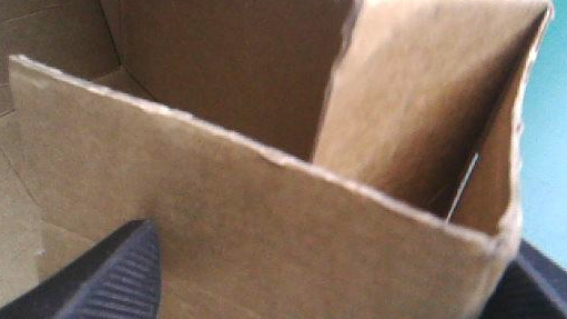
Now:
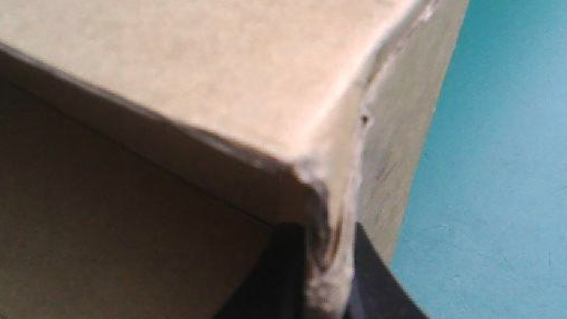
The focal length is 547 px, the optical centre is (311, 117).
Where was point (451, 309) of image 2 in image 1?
hidden
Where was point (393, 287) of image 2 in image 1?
on the gripper
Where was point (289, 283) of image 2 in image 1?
on the gripper
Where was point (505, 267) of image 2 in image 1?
hidden
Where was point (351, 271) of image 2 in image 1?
moved
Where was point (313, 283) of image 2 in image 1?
moved
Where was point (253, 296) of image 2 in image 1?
on the gripper
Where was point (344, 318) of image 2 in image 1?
on the gripper
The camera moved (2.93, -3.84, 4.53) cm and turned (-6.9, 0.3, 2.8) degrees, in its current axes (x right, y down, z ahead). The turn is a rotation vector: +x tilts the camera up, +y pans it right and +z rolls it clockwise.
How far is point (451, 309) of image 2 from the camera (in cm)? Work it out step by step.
Same point in image 1: hidden, so can't triangulate
Depth by eye ≈ 25.7 cm
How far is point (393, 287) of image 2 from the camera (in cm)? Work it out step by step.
Same point in image 1: it moves with the camera, so can't triangulate
Depth by eye ≈ 9.1 cm
